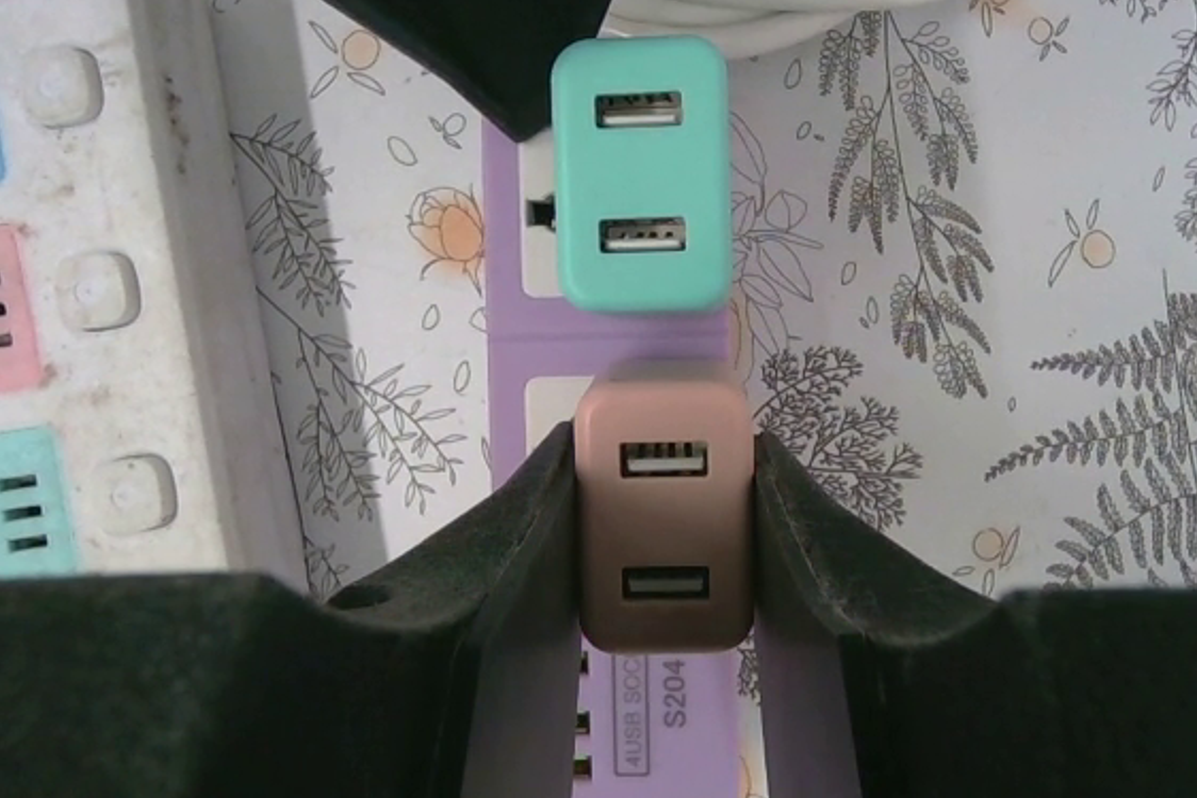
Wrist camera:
Input: In the real world, how wide is the teal plug at pixel (x=642, y=105)? Reply in plain English.
Output: To fit around the teal plug at pixel (x=642, y=105), the fingers should spread 25 millimetres.
Input: Tell me how far into the scene the teal plug at pixel (x=642, y=105) sits, measured from the camera. Reply in plain English.
Output: The camera's distance to the teal plug at pixel (x=642, y=105) comes out to 121 millimetres.
Input: Please, the length of the teal plug at pixel (x=642, y=105)? Reply in plain English.
Output: The overall length of the teal plug at pixel (x=642, y=105) works out to 39 millimetres.
